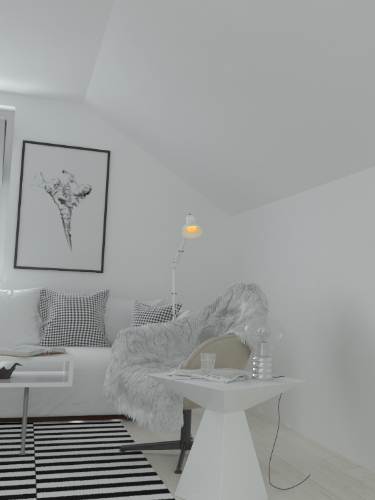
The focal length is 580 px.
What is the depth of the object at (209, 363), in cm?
255.7
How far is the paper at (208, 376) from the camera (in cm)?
255.4
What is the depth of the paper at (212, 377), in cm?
255.4
